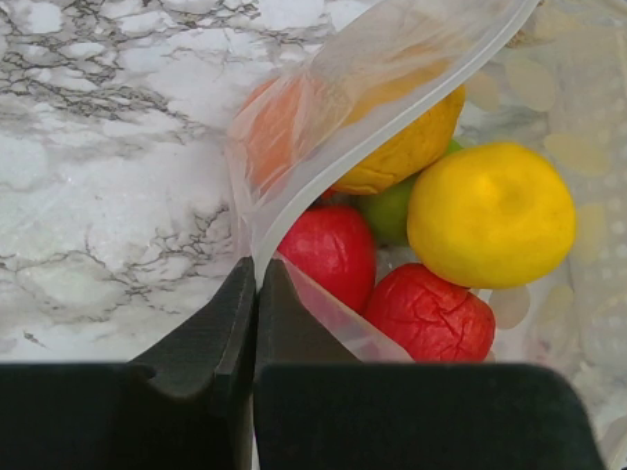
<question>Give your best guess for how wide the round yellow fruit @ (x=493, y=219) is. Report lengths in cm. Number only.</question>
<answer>7</answer>
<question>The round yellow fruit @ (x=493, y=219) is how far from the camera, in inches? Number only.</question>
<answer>10</answer>
